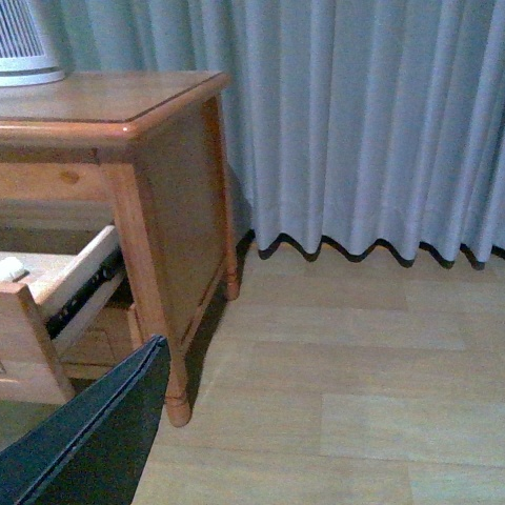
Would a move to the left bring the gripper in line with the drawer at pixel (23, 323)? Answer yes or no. yes
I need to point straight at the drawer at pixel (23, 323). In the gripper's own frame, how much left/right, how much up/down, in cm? 24.5cm left / 15.4cm down
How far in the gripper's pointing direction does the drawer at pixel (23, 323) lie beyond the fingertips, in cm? 19.9cm
